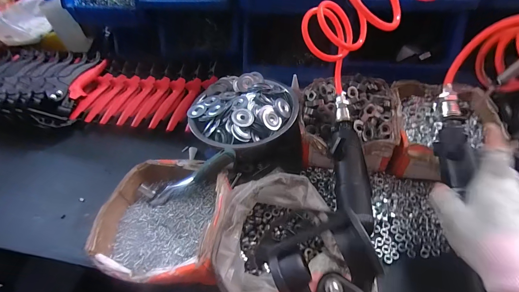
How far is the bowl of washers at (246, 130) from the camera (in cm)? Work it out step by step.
Edge pixels: (187, 125), (299, 125)
Physical span: about 19.9 cm
Apparent span = 299 - 187 = 112 px
Focal length: about 260 px
Distance = focal length * physical span / apparent span = 260 * 19.9 / 112 = 46.2 cm
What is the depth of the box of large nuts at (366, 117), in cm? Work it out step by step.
Edge pixels: (300, 123), (399, 123)
Physical span: about 16.4 cm
Apparent span = 399 - 300 = 99 px
Distance = focal length * physical span / apparent span = 260 * 16.4 / 99 = 43.1 cm
